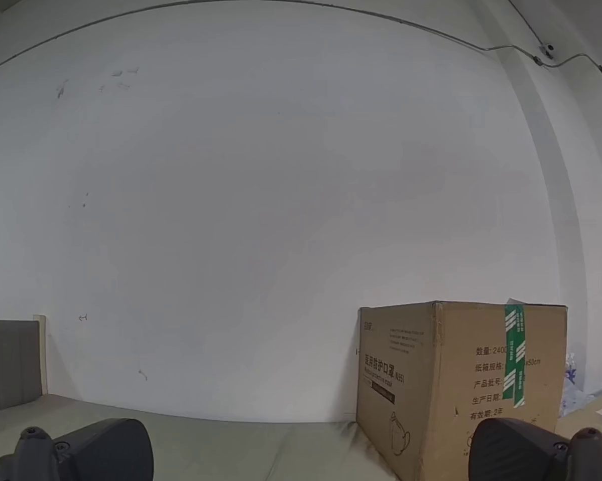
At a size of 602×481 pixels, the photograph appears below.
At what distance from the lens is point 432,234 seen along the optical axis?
1308 millimetres

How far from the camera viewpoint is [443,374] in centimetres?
54.3

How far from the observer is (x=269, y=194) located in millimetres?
1271

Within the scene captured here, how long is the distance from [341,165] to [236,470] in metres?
1.296

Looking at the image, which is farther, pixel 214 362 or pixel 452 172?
pixel 452 172

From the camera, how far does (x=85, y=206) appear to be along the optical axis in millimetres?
1168

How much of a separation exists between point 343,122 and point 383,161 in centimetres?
29.8

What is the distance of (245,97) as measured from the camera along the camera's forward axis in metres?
1.407

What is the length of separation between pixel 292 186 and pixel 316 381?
862 millimetres

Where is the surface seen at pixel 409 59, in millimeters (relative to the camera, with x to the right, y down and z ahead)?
(715, -1274, 1640)

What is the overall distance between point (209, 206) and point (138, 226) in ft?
1.135

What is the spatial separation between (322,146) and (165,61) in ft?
3.798

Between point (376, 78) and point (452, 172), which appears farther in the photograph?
point (376, 78)

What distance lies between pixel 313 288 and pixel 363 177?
58.5cm

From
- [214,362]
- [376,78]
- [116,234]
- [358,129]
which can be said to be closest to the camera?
[214,362]

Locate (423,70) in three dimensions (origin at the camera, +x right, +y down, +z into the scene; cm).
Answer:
(79.6, -118.0, 162.3)

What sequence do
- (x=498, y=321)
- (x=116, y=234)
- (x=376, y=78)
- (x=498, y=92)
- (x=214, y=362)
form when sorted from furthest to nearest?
(x=498, y=92) > (x=376, y=78) > (x=116, y=234) > (x=214, y=362) > (x=498, y=321)

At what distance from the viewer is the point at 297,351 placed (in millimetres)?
1103

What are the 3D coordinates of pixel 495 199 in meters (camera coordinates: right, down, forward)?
(1.128, -0.281, 1.418)

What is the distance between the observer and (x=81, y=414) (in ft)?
2.483

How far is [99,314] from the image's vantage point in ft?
3.437

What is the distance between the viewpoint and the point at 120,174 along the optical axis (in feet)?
4.033

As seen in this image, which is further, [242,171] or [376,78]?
[376,78]
